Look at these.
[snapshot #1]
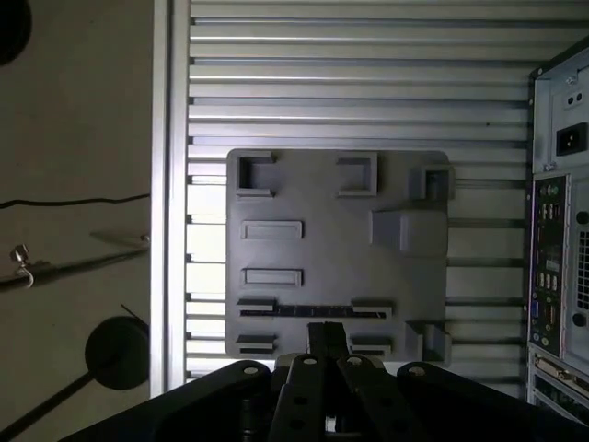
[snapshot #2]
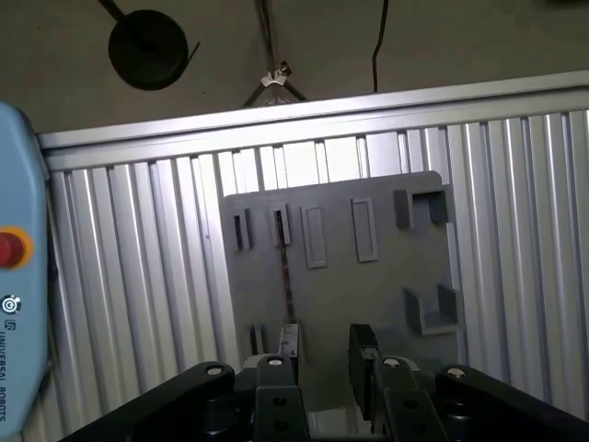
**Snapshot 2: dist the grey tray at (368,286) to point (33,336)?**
299 millimeters

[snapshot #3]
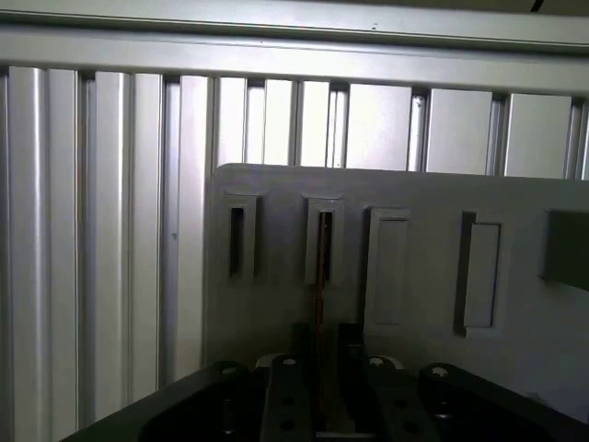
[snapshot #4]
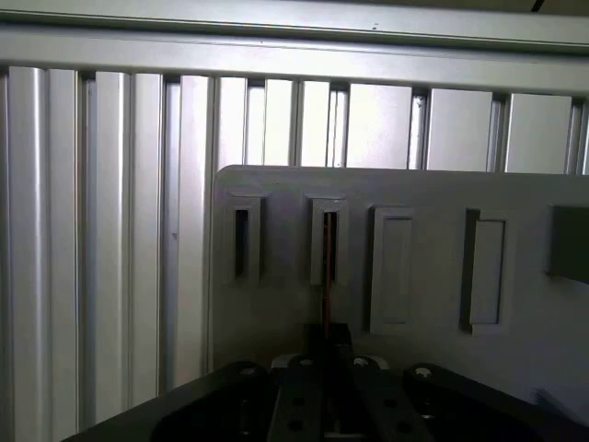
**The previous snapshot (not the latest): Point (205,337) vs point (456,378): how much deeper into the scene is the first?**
72 millimeters

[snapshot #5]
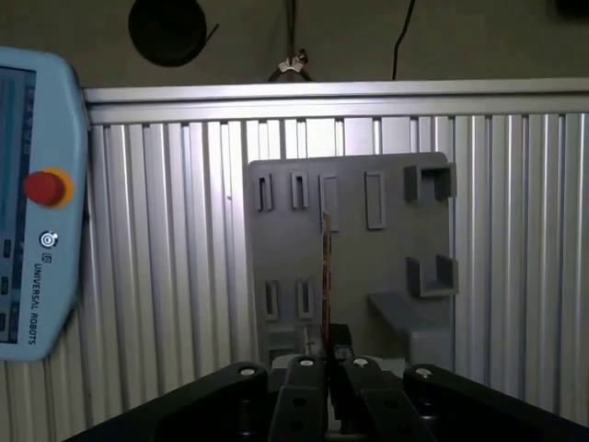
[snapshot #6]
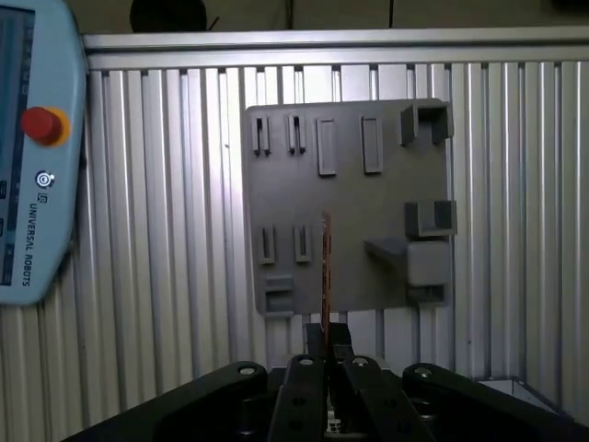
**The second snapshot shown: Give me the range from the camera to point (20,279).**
309 millimeters

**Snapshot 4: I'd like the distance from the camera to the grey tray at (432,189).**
166 millimeters

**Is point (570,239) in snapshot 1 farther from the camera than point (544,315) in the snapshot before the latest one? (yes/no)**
No

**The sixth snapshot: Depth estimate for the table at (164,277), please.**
378 millimeters

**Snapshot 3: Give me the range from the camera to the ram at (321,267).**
157 millimeters

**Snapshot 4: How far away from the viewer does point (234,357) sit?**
171 millimeters

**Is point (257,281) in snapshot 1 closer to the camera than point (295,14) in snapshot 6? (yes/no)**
Yes

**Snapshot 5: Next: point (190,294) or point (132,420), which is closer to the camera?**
Point (132,420)

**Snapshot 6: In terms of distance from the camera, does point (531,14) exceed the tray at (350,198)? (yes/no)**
Yes

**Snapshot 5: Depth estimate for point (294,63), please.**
828 millimeters

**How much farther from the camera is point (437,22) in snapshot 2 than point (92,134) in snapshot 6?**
751 millimeters

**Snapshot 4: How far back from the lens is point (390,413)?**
85 millimeters

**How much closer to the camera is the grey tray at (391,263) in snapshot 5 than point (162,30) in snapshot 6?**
744 millimeters

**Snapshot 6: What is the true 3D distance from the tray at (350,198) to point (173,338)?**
236 millimeters

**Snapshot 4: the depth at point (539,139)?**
175 millimeters

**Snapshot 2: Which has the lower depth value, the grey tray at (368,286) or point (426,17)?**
The grey tray at (368,286)

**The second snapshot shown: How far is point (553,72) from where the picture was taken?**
1145 millimeters

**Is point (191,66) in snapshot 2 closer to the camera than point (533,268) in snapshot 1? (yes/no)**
No

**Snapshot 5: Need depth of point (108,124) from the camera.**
368 millimeters

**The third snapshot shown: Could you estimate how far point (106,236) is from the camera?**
175 millimeters

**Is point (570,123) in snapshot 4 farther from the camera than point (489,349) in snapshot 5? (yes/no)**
No

